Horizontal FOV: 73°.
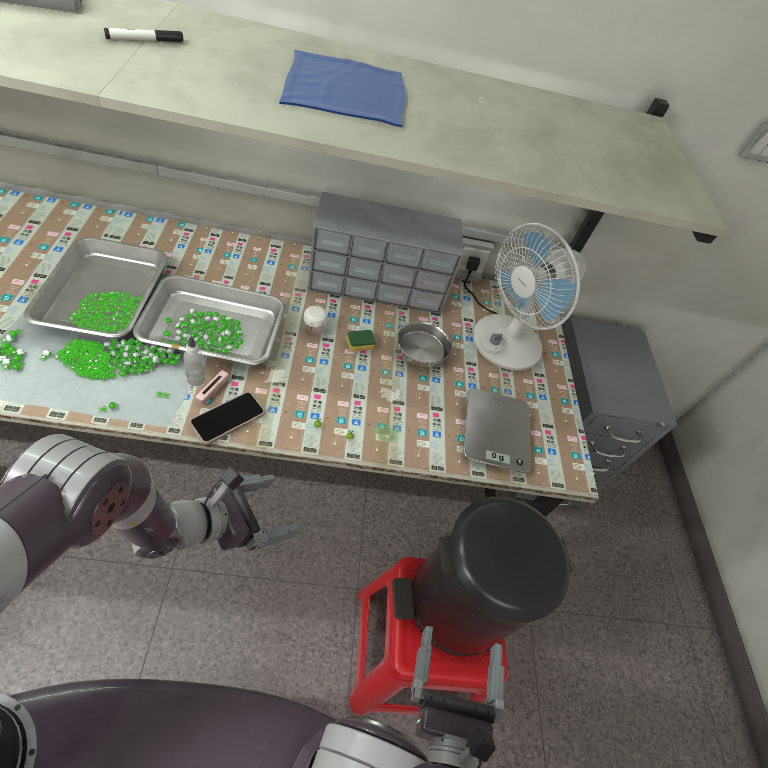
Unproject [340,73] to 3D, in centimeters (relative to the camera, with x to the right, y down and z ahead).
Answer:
(-8.7, -62.1, 103.6)

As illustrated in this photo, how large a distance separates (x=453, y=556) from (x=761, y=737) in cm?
147.2

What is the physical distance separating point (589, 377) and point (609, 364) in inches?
4.38

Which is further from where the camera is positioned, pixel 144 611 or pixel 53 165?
pixel 144 611

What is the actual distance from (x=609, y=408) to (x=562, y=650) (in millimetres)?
836

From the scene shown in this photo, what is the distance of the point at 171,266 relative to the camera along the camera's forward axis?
1456mm

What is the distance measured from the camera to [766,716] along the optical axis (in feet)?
5.39

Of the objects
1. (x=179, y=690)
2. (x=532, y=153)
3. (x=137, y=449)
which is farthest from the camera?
(x=137, y=449)

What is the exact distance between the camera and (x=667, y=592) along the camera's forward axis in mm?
1932

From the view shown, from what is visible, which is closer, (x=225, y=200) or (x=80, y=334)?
(x=80, y=334)

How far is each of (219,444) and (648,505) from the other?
5.926ft

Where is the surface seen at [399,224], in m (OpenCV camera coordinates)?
(0.042, -0.430, 1.398)

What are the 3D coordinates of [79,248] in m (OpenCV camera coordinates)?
(-0.816, -0.363, 1.389)

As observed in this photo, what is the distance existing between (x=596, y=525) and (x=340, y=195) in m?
1.57

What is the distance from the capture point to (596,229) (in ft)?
5.06

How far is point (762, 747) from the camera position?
1638mm

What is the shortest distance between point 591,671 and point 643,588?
15.66 inches

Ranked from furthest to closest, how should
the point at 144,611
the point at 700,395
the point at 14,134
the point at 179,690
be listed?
the point at 700,395 → the point at 144,611 → the point at 14,134 → the point at 179,690

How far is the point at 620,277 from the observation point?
66.04 inches

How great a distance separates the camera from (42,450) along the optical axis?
470 mm

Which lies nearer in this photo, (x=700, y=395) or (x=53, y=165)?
(x=53, y=165)

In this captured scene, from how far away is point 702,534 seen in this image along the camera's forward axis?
201.9 cm

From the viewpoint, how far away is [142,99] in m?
0.85
